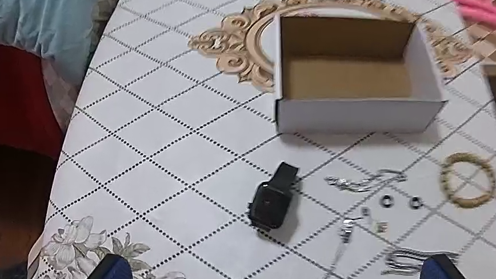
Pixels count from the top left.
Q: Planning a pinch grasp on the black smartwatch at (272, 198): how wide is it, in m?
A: 0.033 meters.
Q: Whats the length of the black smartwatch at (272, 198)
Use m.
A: 0.071 meters.
